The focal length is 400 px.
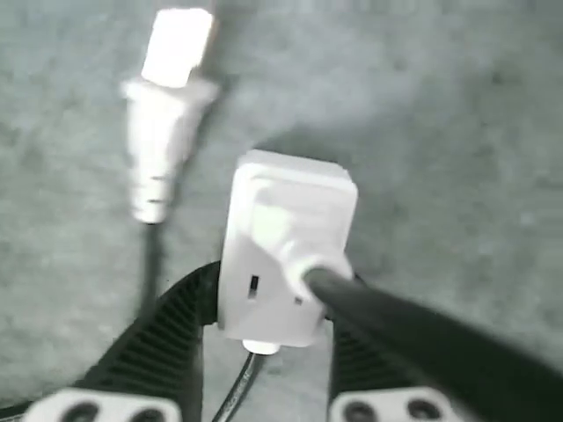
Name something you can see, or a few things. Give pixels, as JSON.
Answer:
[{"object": "black cable", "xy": [413, 338]}, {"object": "boxy white outlet socket", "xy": [281, 238]}]

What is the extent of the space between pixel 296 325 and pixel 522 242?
79mm

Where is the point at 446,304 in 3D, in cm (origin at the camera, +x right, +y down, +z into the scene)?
(5.7, 3.3, 13.5)

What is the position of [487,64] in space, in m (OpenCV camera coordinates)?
(0.060, -0.041, 0.115)

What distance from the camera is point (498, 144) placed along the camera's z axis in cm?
12.1

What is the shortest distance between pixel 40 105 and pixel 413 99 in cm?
11.1

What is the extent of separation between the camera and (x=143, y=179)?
0.126 m

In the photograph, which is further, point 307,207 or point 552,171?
point 552,171

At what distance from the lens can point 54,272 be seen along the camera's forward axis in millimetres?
137

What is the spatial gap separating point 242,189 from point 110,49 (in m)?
0.060

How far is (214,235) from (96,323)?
0.055 metres

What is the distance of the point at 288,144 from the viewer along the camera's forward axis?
12.2cm

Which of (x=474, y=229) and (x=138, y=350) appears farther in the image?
(x=474, y=229)

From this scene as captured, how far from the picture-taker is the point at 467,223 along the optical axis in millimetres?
128

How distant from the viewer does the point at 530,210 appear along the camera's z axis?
0.126 m

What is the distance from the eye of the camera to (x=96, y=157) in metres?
0.125

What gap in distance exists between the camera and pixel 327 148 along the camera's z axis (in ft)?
0.401
